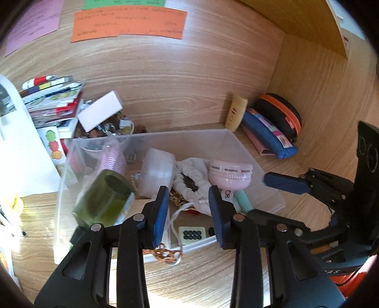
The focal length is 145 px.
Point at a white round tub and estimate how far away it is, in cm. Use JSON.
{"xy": [157, 170], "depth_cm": 15.9}
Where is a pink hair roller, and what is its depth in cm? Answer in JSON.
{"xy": [112, 158], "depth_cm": 15.1}
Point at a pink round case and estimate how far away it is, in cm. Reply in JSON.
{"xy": [230, 174], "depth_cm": 17.3}
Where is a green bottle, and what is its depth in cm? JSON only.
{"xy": [103, 198], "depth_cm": 9.4}
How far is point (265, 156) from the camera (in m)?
0.35
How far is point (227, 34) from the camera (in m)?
0.24
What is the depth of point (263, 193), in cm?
18.4
